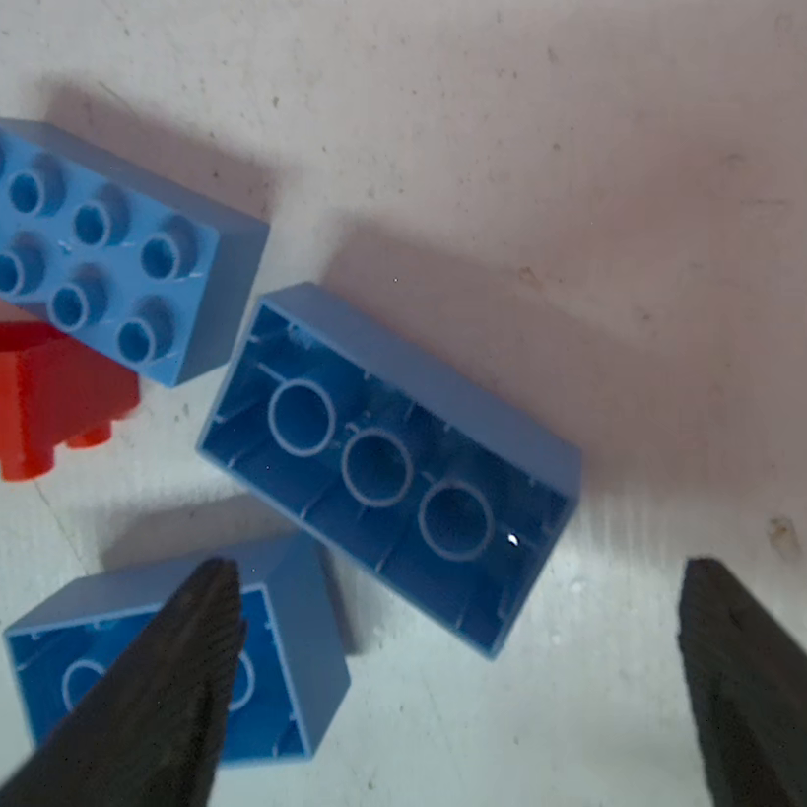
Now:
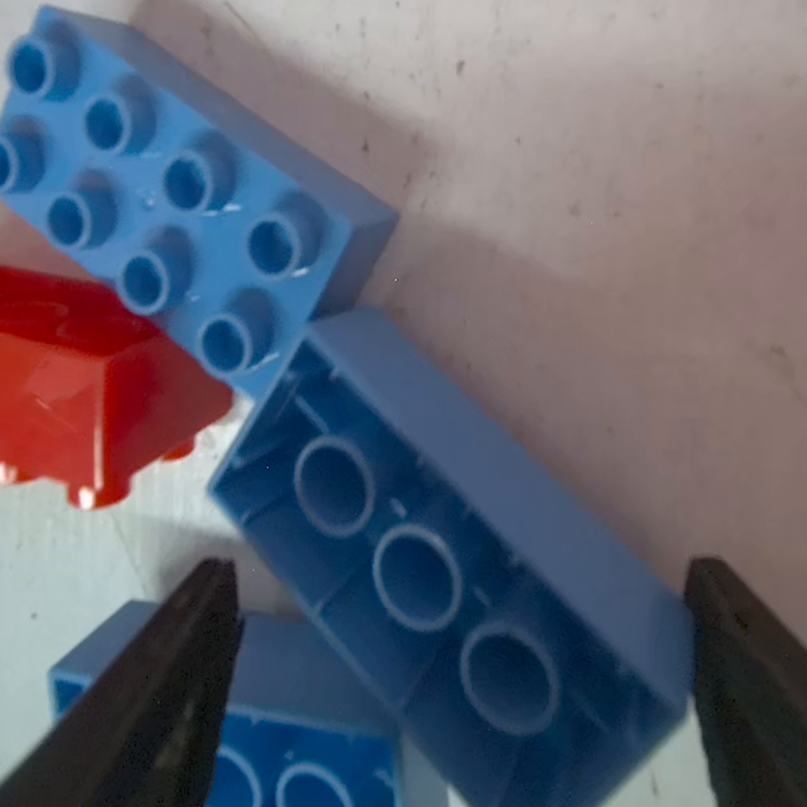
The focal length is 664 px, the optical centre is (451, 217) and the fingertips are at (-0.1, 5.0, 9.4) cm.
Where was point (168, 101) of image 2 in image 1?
[70, 168]
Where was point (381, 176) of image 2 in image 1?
[232, 193]
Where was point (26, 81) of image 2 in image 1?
out of view
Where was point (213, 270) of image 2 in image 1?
[121, 288]
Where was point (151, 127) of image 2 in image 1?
[62, 191]
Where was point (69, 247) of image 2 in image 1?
[8, 294]
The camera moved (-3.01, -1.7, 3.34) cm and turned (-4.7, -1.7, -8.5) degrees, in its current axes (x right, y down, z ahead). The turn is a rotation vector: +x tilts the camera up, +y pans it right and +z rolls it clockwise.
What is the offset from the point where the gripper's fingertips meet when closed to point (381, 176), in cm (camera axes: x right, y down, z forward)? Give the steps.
In image 1: (232, 193)
Lens distortion: small
Corrected for the turn = (232, 193) rotated by (4.7, 1.7, 8.5) degrees = (262, 108)
Disparity in x = 262 - 381 = -119 px
Pixels from centre = 262 - 451 = -189 px
Depth = (focal length · move right - pixels from centre · move ahead) / disparity = (664 · (-3.01) - (-189) · 3.34) / (-119) = (-1998.64 - (-631.26)) / (-119) = -1367.38 / (-119) = 11.5 cm
Right of the camera = (x - centre x) · depth / focal length = (381 - 451) · 11.5 / 664 = -1.2 cm
Down from the camera = (y - centre y) · depth / focal length = (176 - 217) · 11.5 / 664 = -0.7 cm
From the fingertips = (right, down, depth) - fingertips = (-1.2, -0.7, 11.5) - (-0.1, 5.0, 9.4) = (-1.1, -5.7, 2.1) cm
Between the fingers? no
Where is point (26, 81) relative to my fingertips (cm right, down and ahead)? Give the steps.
In image 1: out of view, so can't triangulate
Depth ≈ 10.9 cm
Right of the camera = (x - centre x) · depth / focal length = (26 - 451) · 10.9 / 664 = -7.0 cm
Down from the camera = (y - centre y) · depth / focal length = (81 - 217) · 10.9 / 664 = -2.2 cm
From the fingertips = (right, down, depth) - fingertips = (-7.0, -2.2, 10.9) - (-0.1, 5.0, 9.4) = (-6.9, -7.2, 1.5) cm
Between the fingers? no
